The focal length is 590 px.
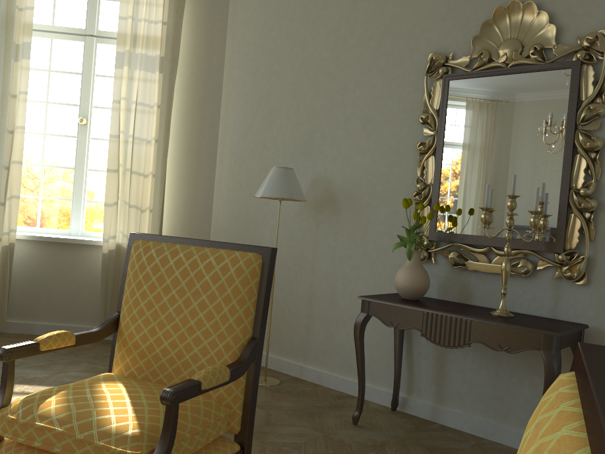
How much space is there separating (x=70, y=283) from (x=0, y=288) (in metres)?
0.54

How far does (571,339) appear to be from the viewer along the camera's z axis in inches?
114

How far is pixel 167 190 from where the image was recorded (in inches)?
202

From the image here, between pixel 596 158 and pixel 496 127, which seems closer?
pixel 596 158

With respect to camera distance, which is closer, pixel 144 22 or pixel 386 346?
pixel 386 346

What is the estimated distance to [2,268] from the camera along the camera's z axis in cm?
486

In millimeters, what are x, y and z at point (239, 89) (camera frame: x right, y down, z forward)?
(-535, -1175, 5000)

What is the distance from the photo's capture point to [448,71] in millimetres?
3696

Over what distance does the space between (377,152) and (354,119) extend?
319 millimetres

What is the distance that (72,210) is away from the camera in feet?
17.6

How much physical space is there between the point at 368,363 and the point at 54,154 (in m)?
3.44

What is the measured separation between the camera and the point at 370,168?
13.4ft

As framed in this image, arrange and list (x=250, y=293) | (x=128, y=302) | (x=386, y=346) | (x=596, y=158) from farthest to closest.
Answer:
(x=386, y=346), (x=596, y=158), (x=128, y=302), (x=250, y=293)

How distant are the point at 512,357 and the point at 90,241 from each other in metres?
3.53

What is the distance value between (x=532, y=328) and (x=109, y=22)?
14.9 ft

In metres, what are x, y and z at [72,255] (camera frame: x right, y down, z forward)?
(-2.01, 0.24, 5.09)

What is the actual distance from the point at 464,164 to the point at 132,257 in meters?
2.14

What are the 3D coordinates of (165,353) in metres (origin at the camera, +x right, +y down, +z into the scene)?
(-0.51, 0.47, 2.18)

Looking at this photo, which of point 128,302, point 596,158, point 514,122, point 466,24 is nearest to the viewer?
point 128,302

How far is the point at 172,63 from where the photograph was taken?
4978mm

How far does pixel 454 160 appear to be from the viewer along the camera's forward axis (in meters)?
3.62

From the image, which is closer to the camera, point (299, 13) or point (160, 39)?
point (299, 13)

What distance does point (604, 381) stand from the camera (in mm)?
499
